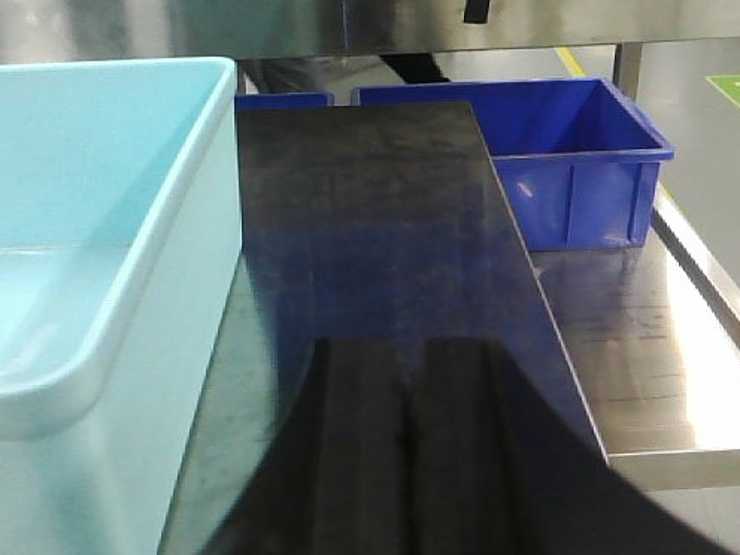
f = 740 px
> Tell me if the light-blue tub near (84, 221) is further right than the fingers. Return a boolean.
false
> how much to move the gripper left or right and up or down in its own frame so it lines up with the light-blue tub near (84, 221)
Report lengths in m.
0.167 m left; 0.087 m down
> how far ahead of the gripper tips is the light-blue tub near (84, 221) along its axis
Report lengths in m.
0.263 m
